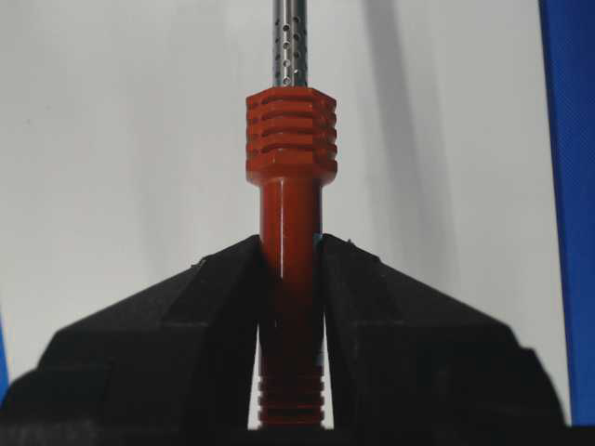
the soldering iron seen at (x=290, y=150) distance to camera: 149 millimeters
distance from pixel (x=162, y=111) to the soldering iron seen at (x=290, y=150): 98 millimeters
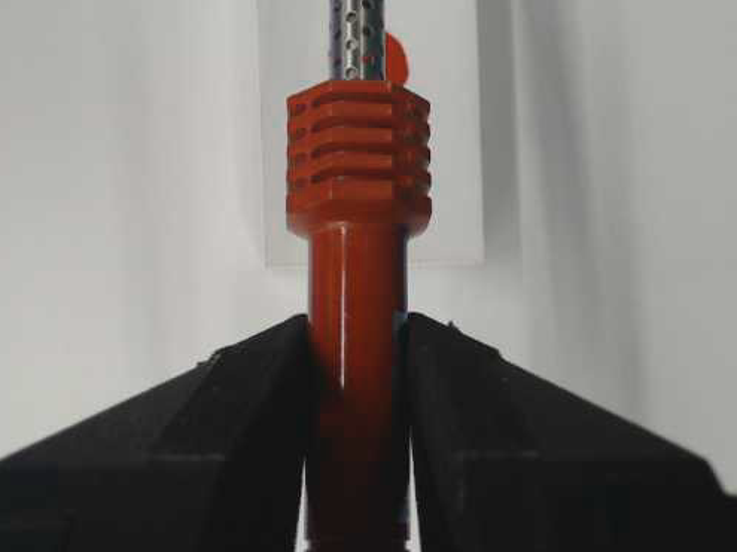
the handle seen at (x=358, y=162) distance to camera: 150 millimeters
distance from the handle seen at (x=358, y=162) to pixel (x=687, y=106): 153 millimeters
